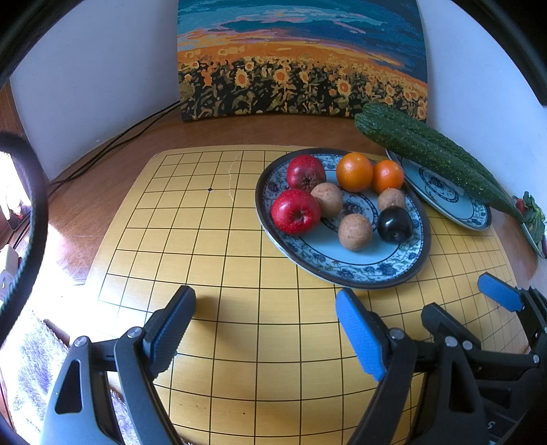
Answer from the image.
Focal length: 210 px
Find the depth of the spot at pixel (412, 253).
About 12.7 centimetres
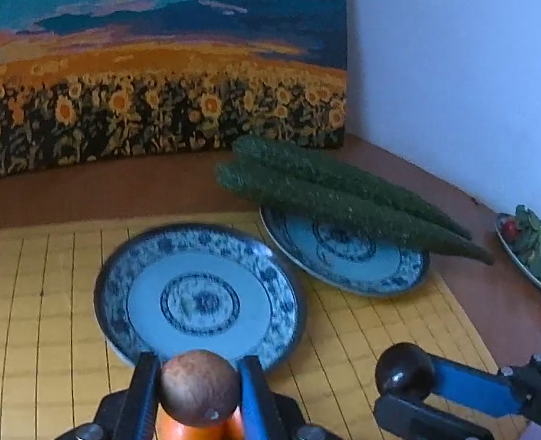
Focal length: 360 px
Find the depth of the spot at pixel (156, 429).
About 17.2 centimetres
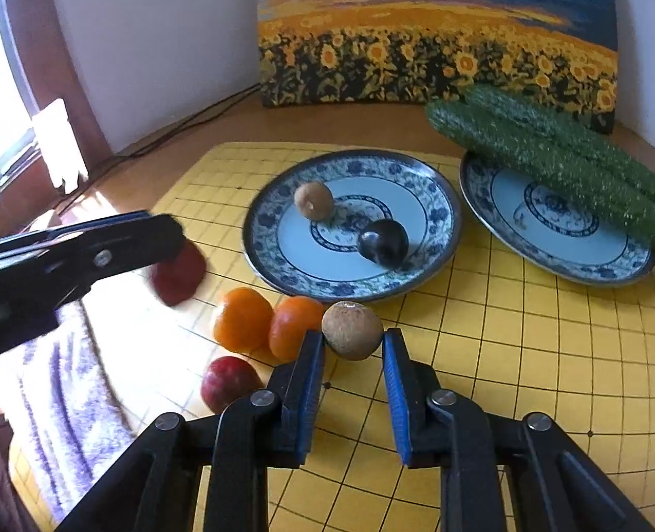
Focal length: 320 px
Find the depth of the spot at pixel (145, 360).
About 17.6 centimetres
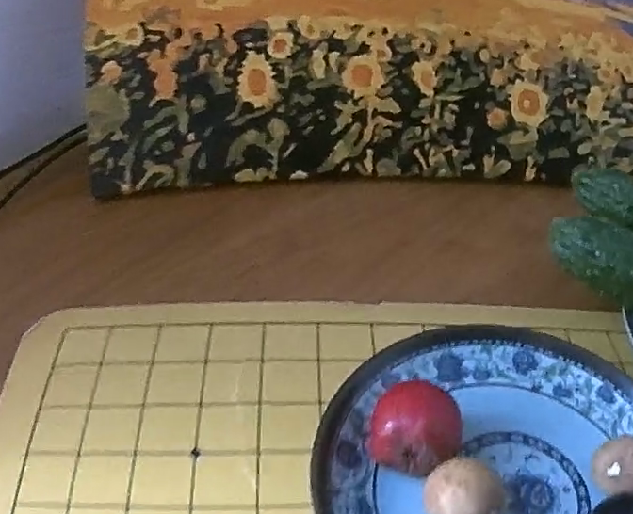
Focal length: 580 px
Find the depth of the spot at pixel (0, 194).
About 35.9 centimetres
